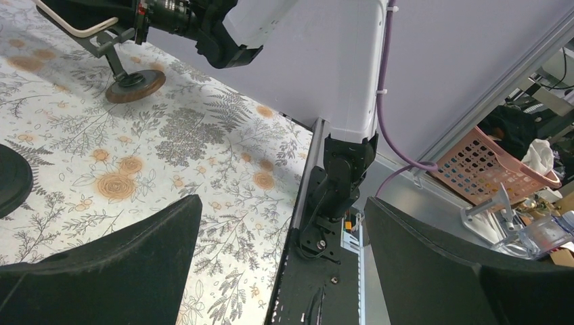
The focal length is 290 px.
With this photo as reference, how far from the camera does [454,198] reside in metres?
0.782

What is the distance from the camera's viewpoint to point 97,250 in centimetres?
7.9

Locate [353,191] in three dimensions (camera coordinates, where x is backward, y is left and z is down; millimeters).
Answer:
(-454, -102, 41)

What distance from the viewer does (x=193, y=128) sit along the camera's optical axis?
508 millimetres

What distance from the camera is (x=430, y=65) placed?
0.636 m

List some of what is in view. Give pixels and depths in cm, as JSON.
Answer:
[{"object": "pink basket", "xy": [501, 169], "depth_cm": 72.8}]

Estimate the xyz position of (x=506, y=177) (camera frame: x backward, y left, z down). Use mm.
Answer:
(-733, -556, 31)

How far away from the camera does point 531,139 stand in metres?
0.713

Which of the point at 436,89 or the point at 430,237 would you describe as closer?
the point at 430,237

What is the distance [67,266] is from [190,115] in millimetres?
498

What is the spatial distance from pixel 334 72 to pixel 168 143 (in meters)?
0.420

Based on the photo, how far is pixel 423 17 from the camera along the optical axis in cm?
58.6

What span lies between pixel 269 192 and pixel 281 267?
13.1 centimetres

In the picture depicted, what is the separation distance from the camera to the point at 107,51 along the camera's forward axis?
1.359 ft

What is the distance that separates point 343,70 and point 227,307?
319 millimetres

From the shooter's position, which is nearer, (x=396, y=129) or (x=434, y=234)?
(x=434, y=234)

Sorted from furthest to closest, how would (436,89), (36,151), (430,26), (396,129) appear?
(396,129)
(436,89)
(430,26)
(36,151)

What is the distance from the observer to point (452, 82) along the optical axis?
2.131 feet
